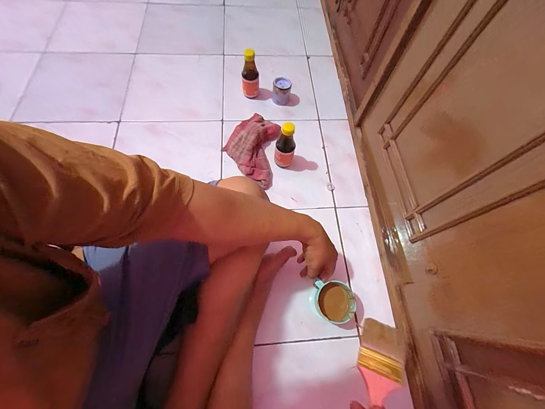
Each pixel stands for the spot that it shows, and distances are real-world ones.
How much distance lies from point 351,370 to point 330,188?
1.373ft

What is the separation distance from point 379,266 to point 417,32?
514 millimetres

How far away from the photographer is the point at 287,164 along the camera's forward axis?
655mm

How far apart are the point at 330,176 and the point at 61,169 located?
1.925 feet

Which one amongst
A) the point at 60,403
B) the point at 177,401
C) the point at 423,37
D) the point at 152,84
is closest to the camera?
the point at 60,403

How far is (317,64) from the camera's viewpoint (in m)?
0.868

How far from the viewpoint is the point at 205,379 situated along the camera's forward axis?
0.396 metres

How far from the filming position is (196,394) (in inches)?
15.14

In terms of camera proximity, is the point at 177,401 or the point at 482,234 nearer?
the point at 177,401

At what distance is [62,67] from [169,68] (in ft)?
1.735

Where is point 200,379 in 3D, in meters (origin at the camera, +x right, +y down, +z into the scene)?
(-0.121, 0.293, 0.394)

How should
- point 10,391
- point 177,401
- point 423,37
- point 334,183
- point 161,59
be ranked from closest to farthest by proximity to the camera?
1. point 10,391
2. point 177,401
3. point 423,37
4. point 334,183
5. point 161,59

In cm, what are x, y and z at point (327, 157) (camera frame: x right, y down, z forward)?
(16.3, -14.1, 69.9)

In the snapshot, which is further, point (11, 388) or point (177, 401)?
point (177, 401)

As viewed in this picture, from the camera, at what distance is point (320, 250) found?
0.430m

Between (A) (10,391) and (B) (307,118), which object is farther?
(B) (307,118)

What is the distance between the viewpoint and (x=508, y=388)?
0.292m

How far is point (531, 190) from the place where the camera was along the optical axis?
442 mm

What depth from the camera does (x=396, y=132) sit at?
531mm

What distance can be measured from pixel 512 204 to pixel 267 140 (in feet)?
1.870

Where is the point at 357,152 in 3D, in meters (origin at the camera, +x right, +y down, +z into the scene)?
(0.249, -0.152, 0.690)

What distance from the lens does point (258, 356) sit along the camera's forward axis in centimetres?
48.8

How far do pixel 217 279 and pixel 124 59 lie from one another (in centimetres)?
104.9
